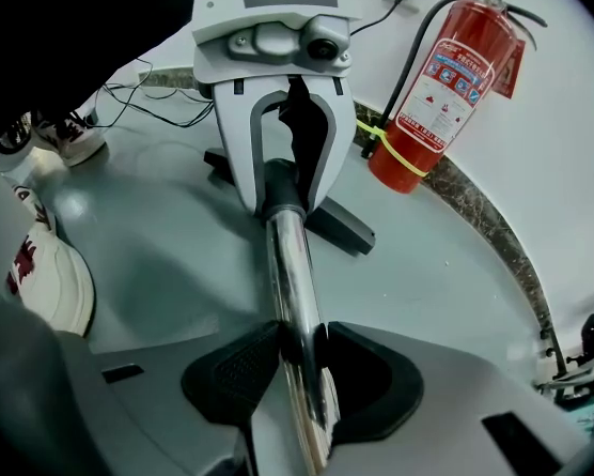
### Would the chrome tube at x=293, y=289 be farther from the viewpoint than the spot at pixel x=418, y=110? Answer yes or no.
no

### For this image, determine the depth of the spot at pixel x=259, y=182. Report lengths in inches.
The spot at pixel x=259, y=182 sits about 4.5 inches away.

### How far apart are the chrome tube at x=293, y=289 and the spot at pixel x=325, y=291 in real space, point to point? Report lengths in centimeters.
approx 8.8 centimeters

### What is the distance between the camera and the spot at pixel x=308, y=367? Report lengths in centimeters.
Around 8.5 centimeters.

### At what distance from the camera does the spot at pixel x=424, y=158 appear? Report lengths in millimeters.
246 millimeters or so.

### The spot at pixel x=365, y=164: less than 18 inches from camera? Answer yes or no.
yes

